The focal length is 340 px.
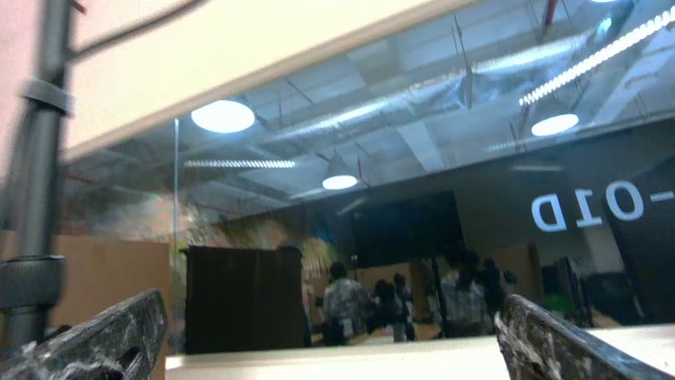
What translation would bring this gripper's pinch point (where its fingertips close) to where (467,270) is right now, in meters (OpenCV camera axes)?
(0.376, 0.197, 0.868)

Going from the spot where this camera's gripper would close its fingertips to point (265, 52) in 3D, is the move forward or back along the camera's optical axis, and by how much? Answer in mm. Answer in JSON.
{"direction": "forward", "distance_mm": 840}

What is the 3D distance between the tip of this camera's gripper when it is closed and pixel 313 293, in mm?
1127

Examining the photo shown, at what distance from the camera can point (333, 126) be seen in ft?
4.46

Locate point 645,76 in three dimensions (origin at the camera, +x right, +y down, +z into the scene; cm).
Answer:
(86.0, -30.9, 93.6)

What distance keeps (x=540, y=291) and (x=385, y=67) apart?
86.8 cm

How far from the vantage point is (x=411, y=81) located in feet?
4.01

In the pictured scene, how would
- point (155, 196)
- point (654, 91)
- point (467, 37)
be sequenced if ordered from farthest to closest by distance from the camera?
point (155, 196) > point (467, 37) > point (654, 91)

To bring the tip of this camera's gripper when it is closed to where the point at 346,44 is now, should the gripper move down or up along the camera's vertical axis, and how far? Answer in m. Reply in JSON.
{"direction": "up", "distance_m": 0.393}

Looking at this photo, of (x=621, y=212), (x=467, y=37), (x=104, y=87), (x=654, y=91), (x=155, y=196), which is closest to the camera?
(x=621, y=212)

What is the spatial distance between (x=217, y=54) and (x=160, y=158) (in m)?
0.87

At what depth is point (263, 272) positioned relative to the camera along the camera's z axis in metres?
1.30

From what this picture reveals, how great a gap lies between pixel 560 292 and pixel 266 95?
1155mm

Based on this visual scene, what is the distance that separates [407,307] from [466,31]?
90.0 centimetres

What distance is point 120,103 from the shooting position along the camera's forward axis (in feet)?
3.80

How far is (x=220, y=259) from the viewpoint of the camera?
1.33 meters

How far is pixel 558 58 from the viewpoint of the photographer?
3.395 ft

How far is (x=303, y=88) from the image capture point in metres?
1.33

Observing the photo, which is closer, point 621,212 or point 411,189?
point 621,212

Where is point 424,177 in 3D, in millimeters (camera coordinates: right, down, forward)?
(297, -35, 1129)

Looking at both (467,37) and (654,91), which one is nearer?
(654,91)

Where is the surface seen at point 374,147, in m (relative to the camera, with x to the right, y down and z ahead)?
(0.150, -0.154, 1.275)

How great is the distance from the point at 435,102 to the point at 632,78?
541 millimetres

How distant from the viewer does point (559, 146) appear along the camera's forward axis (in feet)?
3.19

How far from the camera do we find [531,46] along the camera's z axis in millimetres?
1054

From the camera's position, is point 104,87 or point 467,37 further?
point 104,87

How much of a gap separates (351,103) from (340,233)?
49.6 cm
